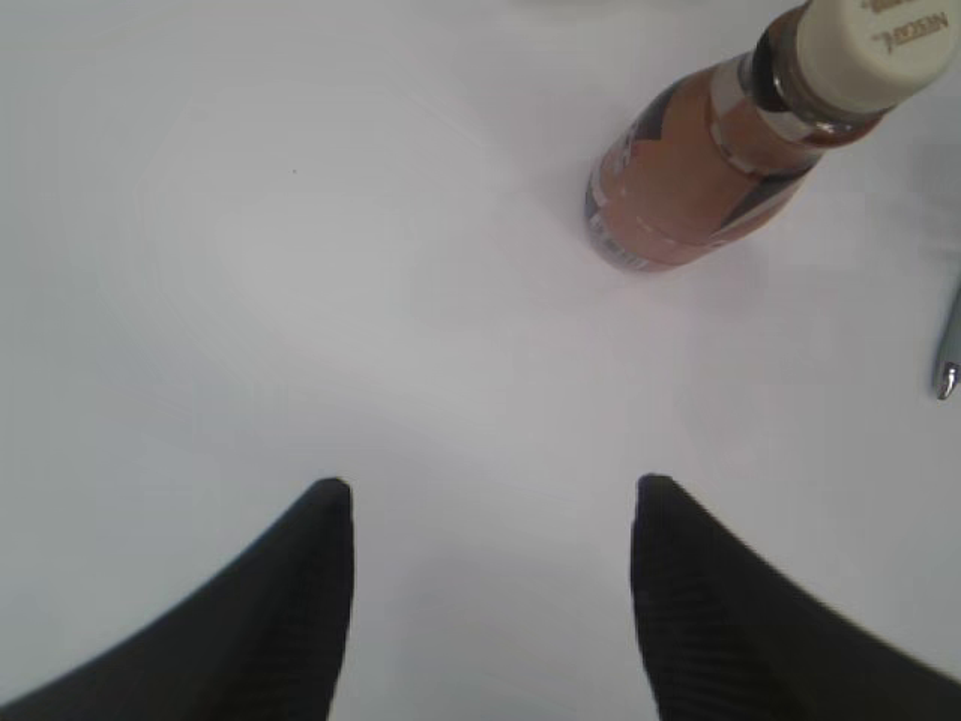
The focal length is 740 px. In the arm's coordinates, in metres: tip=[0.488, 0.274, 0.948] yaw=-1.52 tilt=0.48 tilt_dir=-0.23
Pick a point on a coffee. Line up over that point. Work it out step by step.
Coffee: at (723, 141)
Where the gripper would land: (423, 456)
Error right in the picture ≈ 0.076 m
Error up in the picture ≈ 0.095 m
Picture right, in the arm's axes = (cos(yaw), sin(yaw)) = (cos(-1.52), sin(-1.52)) = (0.051, -0.999)
Picture up, in the arm's axes = (-sin(yaw), cos(yaw)) = (0.999, 0.051)
Move = error right × picture right + error up × picture up = 0.076 × (0.051, -0.999) + 0.095 × (0.999, 0.051) = (0.099, -0.071) m
Goal = tip + move = (0.488, 0.274) + (0.099, -0.071) = (0.587, 0.203) m
Length of the move = √(0.099² + (-0.071)²) = 0.122 m
Lined up before the move (within 0.02 m)? 0.122 ≥ 0.02, so no
